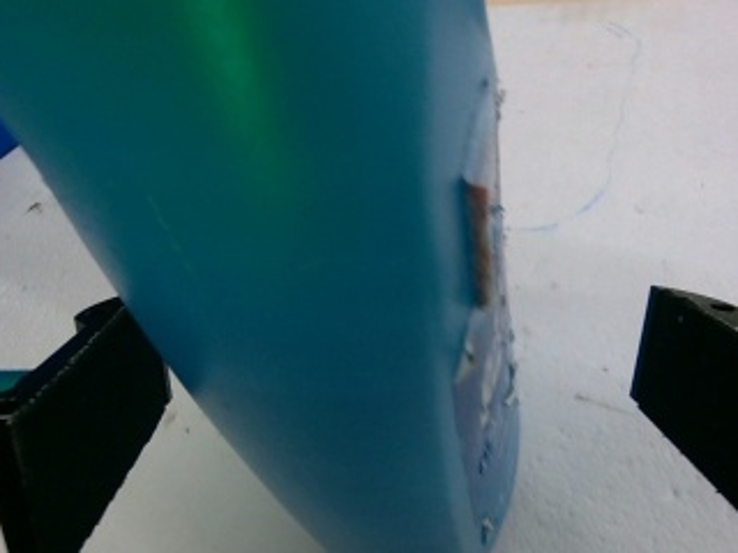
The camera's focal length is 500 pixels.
<question>What's the depth of the point at (734, 44) in this frame?</question>
<answer>Approximately 25.3 cm</answer>
<question>Camera-to-point at (702, 521) range?</question>
<answer>Approximately 12.5 cm</answer>
<question>From where this photo was taken, how far away is the point at (693, 498)?</question>
<answer>Approximately 12.8 cm</answer>
<question>How do the point at (146, 517) and the point at (727, 178) compare, which is closer to the camera?</question>
<answer>The point at (146, 517)</answer>
<question>For my depth test, please say which of the point at (575, 259) and the point at (591, 498) is the farther object.</question>
<answer>The point at (575, 259)</answer>
